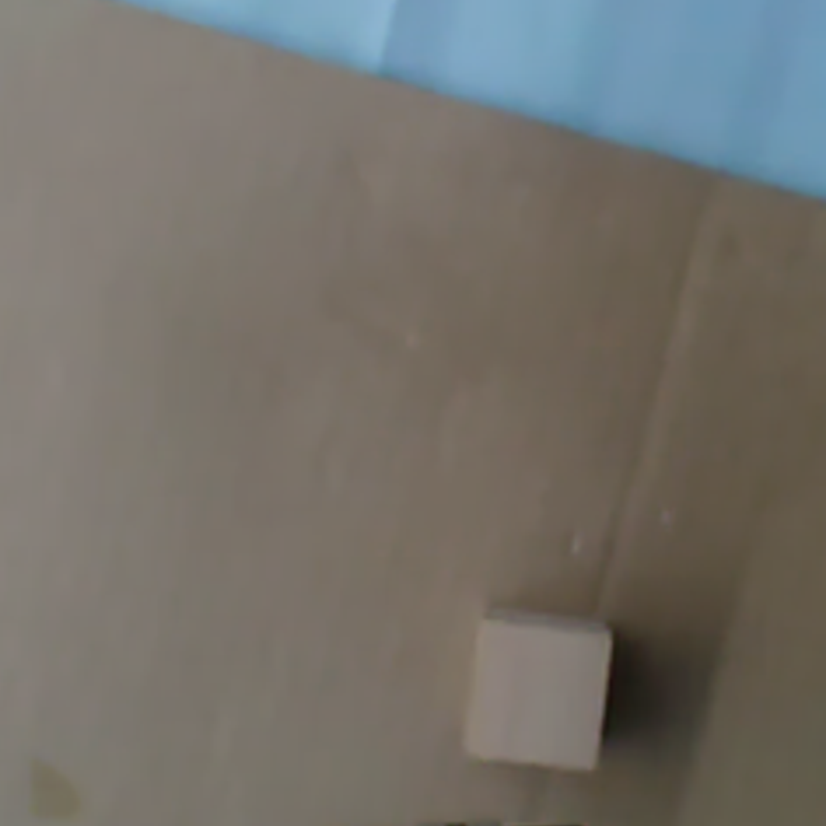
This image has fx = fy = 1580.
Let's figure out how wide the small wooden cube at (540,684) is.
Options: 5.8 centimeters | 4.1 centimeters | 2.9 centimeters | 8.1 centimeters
2.9 centimeters
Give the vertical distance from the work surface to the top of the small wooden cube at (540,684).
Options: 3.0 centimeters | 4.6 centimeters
3.0 centimeters
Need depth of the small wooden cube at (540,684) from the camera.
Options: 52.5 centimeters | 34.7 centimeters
34.7 centimeters
